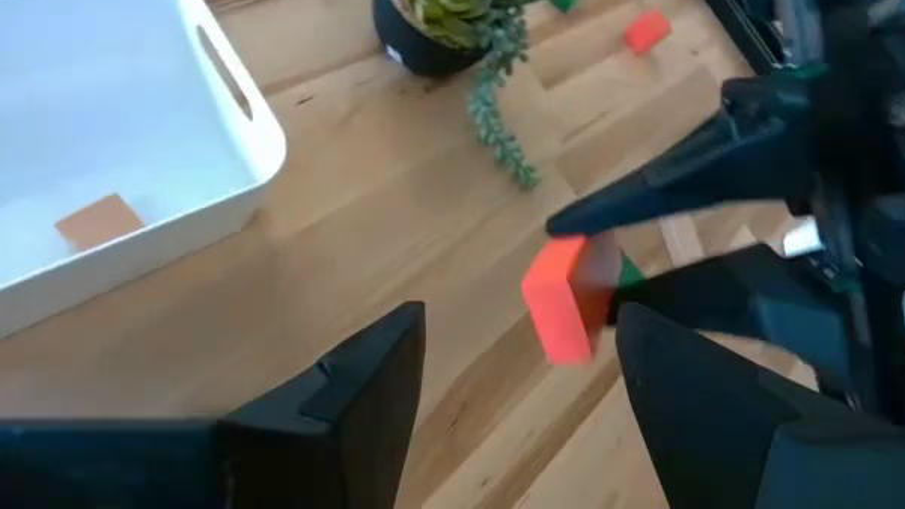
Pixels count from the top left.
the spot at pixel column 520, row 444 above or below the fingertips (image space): below
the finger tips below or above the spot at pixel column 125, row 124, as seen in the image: below
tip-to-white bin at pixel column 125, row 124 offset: 21.6 centimetres to the left, 2.5 centimetres up, 18.5 centimetres forward
